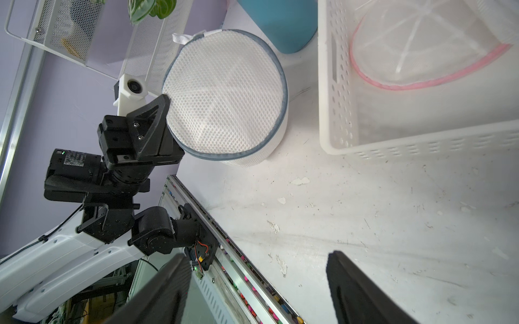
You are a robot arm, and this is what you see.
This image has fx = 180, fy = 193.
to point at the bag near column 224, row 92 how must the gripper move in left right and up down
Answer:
left: 1.6 inches, up: 2.2 inches
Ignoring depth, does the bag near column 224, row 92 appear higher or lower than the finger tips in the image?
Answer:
higher
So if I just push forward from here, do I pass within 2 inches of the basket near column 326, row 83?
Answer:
no
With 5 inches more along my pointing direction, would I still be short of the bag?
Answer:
yes
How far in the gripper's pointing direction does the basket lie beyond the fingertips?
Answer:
6.5 inches
